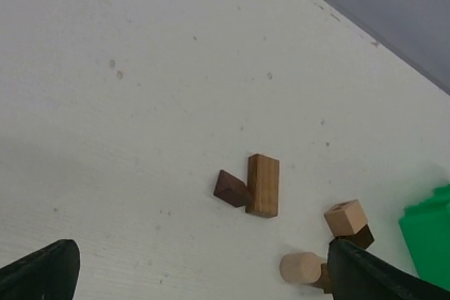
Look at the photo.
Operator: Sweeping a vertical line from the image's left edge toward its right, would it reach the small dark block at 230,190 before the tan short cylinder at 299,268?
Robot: yes
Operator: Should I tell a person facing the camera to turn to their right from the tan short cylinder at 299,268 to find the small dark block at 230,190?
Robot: yes
